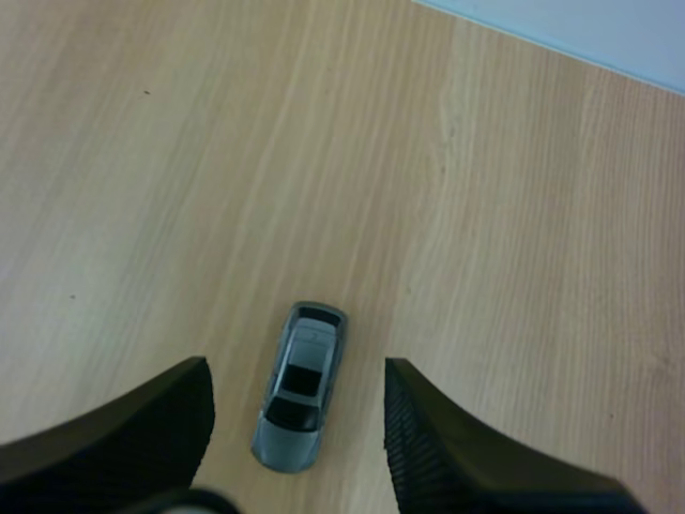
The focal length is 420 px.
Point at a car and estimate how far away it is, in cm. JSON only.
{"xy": [286, 441], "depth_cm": 16.0}
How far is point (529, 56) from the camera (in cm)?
23.4
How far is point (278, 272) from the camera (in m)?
0.188
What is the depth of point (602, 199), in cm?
22.2
